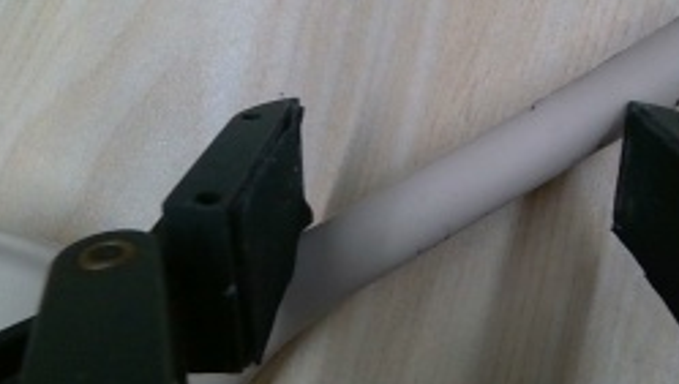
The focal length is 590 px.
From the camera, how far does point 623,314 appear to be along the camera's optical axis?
0.11m

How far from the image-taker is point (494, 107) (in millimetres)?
120

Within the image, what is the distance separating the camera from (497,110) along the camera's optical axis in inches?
4.72

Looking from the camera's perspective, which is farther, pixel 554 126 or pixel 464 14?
pixel 464 14

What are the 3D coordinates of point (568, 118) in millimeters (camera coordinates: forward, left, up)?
(95, -38, 12)

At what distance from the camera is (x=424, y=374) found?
0.12 metres

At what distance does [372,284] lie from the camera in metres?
0.12

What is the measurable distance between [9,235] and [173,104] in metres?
0.04

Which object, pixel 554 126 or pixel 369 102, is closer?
pixel 554 126

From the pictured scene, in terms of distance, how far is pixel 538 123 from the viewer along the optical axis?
0.314ft

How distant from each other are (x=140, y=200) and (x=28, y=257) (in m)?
0.02

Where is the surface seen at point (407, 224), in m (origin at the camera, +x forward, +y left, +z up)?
(0.098, -0.011, -0.005)

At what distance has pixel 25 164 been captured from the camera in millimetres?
132

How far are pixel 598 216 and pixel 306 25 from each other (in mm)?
73

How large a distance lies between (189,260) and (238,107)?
2.35 inches

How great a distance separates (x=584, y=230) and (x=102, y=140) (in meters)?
0.10

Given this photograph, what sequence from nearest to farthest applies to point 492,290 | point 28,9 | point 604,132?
point 604,132, point 492,290, point 28,9

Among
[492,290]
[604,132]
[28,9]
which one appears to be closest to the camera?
[604,132]

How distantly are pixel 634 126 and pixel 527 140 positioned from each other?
17 mm

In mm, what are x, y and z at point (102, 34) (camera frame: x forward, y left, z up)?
(134, 51, 34)

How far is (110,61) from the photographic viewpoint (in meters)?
0.13

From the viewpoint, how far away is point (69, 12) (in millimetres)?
136
